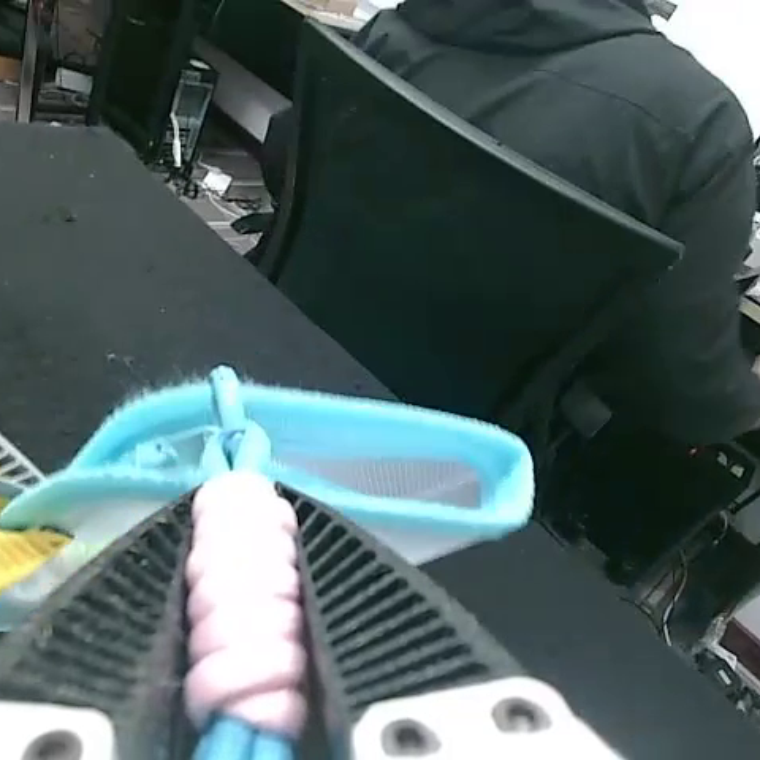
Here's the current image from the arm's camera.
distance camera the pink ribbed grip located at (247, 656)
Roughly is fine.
Depth: 10cm.

